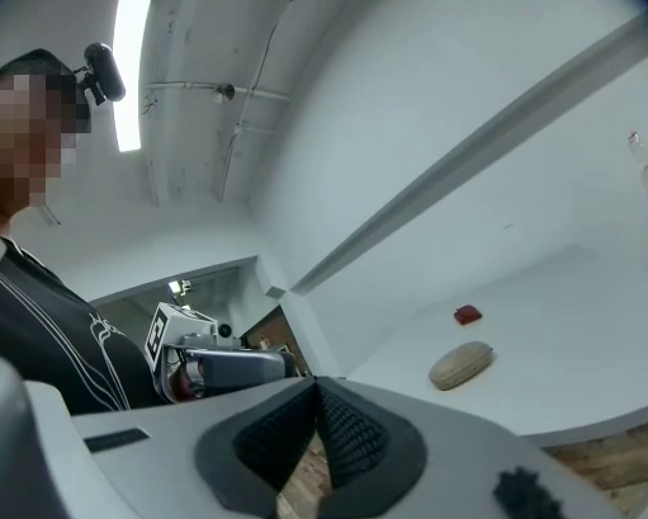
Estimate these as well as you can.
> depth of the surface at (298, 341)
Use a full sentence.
The range from the camera to the surface at (298, 341) is 2348mm.
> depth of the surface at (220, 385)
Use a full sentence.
The range from the camera to the surface at (220, 385) is 118mm.
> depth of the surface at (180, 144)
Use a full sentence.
The range from the camera to the surface at (180, 144) is 1652mm.
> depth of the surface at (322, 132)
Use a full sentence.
The range from the camera to the surface at (322, 132) is 1443mm.
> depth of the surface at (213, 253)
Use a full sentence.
The range from the camera to the surface at (213, 253) is 2179mm.
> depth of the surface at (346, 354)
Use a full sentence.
The range from the camera to the surface at (346, 354) is 1966mm.
